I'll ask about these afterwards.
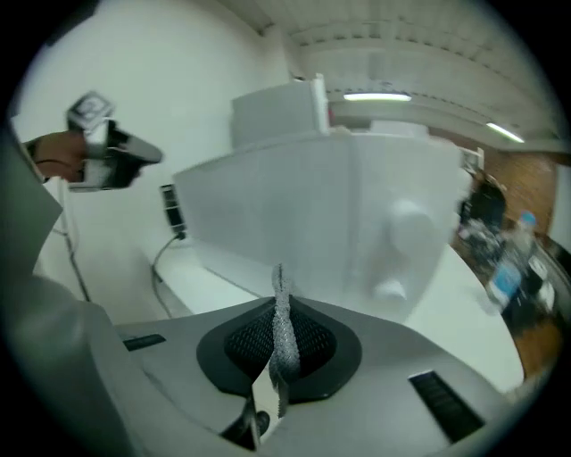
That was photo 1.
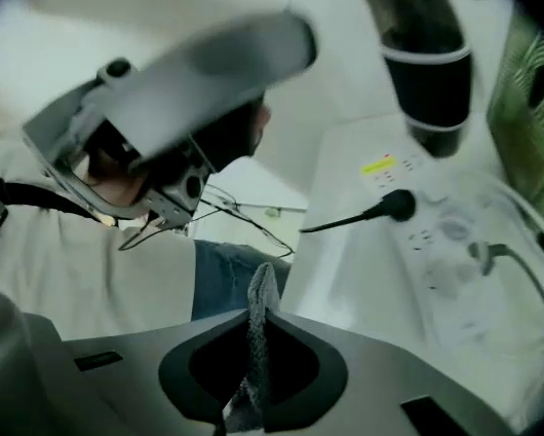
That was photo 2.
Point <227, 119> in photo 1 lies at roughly thirty-one inches from the camera.
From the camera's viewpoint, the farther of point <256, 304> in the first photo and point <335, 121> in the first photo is point <335, 121> in the first photo.
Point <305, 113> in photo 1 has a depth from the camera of twenty-three inches.
